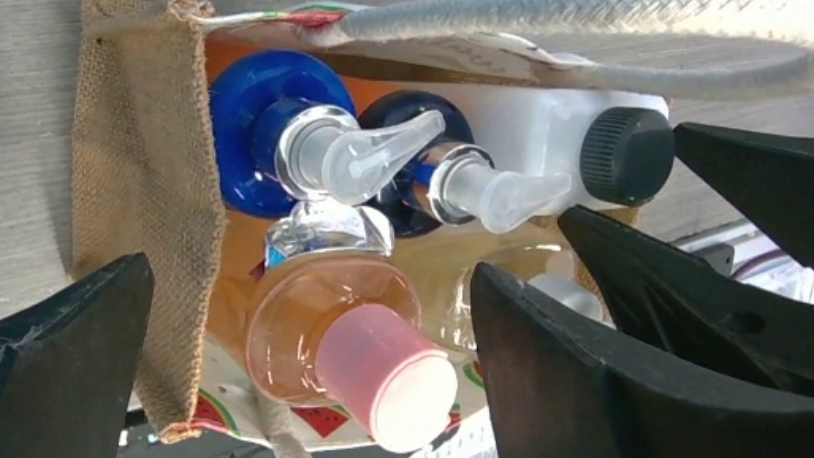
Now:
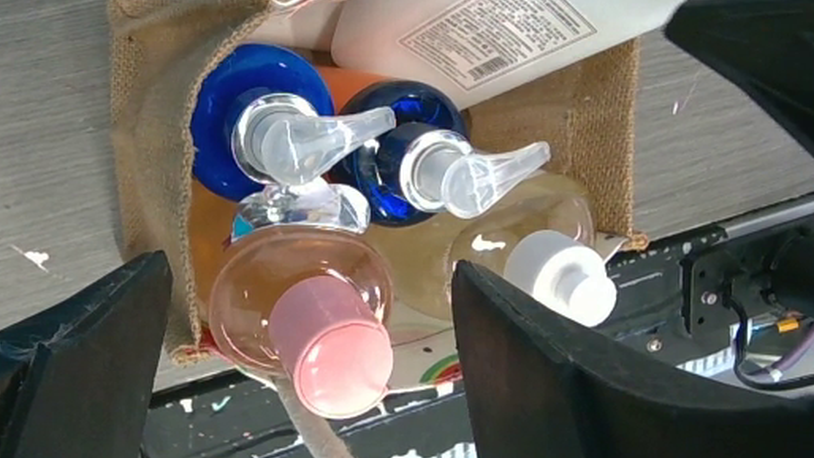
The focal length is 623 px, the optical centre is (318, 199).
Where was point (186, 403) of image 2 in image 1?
[122, 435]
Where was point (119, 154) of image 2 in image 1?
[81, 164]
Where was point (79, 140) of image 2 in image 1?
[33, 145]
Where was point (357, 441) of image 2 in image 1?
out of view
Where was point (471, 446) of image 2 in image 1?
out of view
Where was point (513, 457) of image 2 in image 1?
on the gripper
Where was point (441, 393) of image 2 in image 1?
hidden
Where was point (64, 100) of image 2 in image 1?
[20, 100]
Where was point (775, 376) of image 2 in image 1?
hidden
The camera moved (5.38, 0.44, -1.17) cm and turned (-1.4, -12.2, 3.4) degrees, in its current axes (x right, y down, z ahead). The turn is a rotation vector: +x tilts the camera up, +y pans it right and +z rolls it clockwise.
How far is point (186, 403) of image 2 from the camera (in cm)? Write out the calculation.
Same point in image 1: (122, 435)
Lens distortion: small
Corrected for the turn = (122, 435) rotated by (1.4, 12.2, -3.4) degrees = (275, 416)
Parallax in x = 275 - 186 = 89 px
Pixels from centre = 275 - 318 = -43 px
Depth = (focal length * move right - pixels from centre * move ahead) / parallax = (623 * 5.38 - (-43) * (-1.17)) / 89 = (3351.74 - 50.31) / 89 = 3301.43 / 89 = 37.1 cm
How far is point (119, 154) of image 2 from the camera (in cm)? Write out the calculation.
Same point in image 1: (81, 164)
Lens distortion: small
Corrected for the turn = (81, 164) rotated by (1.4, 12.2, -3.4) degrees = (221, 161)
Parallax in x = 221 - 119 = 102 px
Pixels from centre = 221 - 318 = -97 px
Depth = (focal length * move right - pixels from centre * move ahead) / parallax = (623 * 5.38 - (-97) * (-1.17)) / 102 = (3351.74 - 113.49) / 102 = 3238.25 / 102 = 31.7 cm
